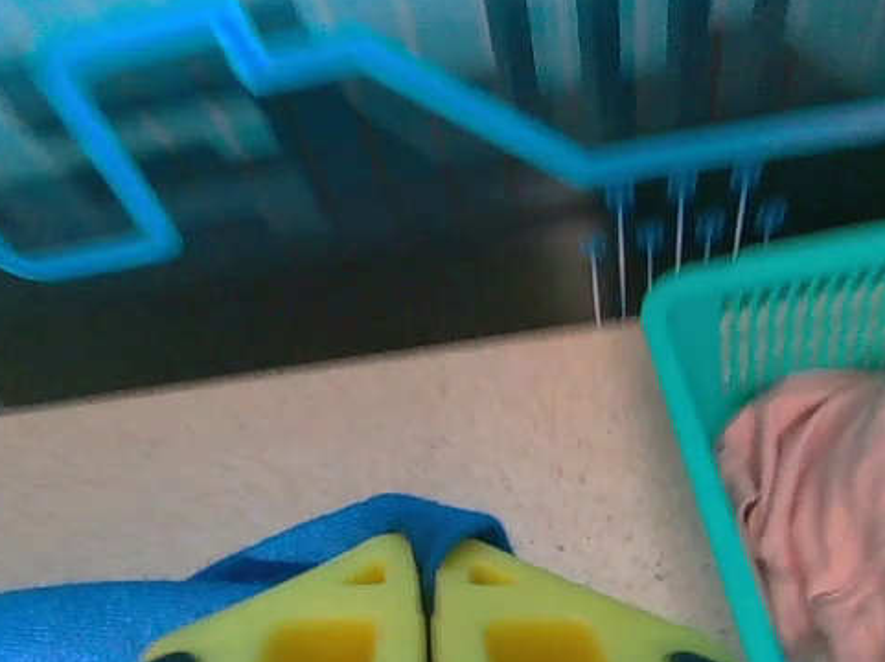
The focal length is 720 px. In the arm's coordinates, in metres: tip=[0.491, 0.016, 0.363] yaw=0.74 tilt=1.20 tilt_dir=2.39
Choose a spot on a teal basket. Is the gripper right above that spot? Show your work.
Teal basket: at (692, 357)
Going straight down, the gripper lands: below the picture
Gap right in the picture ~ 0.100 m
Gap up in the picture ~ 0.220 m
Picture right, in the arm's axes = (cos(yaw), sin(yaw)) = (cos(0.74), sin(0.74)) = (0.738, 0.674)
Picture up, in the arm's axes = (-sin(yaw), cos(yaw)) = (-0.674, 0.738)
Move = gap right * picture right + gap up * picture up = 0.100 * (0.738, 0.674) + 0.220 * (-0.674, 0.738) = (-0.074, 0.230) m
Goal = tip + move = (0.491, 0.016) + (-0.074, 0.230) = (0.417, 0.246) m
Distance to move = sqrt((-0.074)**2 + 0.230**2) = 0.242 m
Lined up (within 0.02 m)? 0.242 >= 0.02, so no
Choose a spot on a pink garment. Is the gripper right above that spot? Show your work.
Pink garment: at (876, 504)
Going straight down, the gripper lands: below the picture
Gap right in the picture ~ 0.166 m
Gap up in the picture ~ 0.127 m
Picture right, in the arm's axes = (cos(yaw), sin(yaw)) = (cos(0.74), sin(0.74)) = (0.738, 0.674)
Picture up, in the arm's axes = (-sin(yaw), cos(yaw)) = (-0.674, 0.738)
Move = gap right * picture right + gap up * picture up = 0.166 * (0.738, 0.674) + 0.127 * (-0.674, 0.738) = (0.037, 0.206) m
Goal = tip + move = (0.491, 0.016) + (0.037, 0.206) = (0.528, 0.222) m
Distance to move = sqrt(0.037**2 + 0.206**2) = 0.209 m
Lined up (within 0.02 m)? 0.209 >= 0.02, so no
